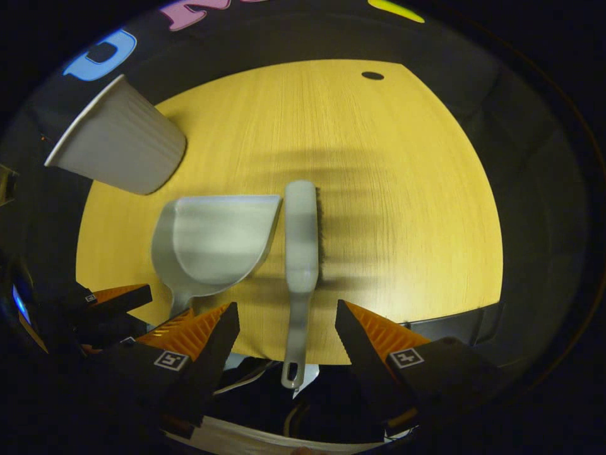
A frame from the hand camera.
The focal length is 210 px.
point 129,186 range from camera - 208 millimetres
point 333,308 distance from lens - 197 millimetres
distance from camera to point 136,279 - 230 millimetres
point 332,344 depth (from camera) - 189 millimetres
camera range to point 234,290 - 212 millimetres
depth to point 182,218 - 235 millimetres
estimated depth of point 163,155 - 216 millimetres
